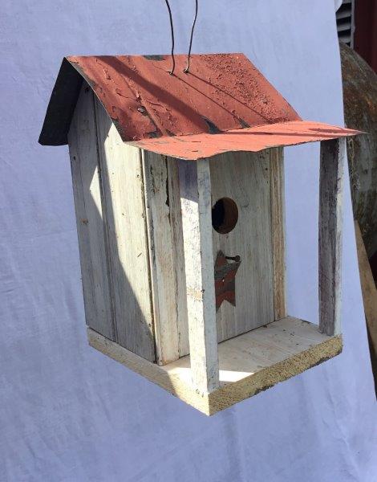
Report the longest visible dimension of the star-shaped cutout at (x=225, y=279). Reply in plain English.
Tip to tip, the star-shaped cutout at (x=225, y=279) measures about 46 mm.
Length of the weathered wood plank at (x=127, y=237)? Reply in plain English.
Judging from the image, the weathered wood plank at (x=127, y=237) is about 209 mm long.
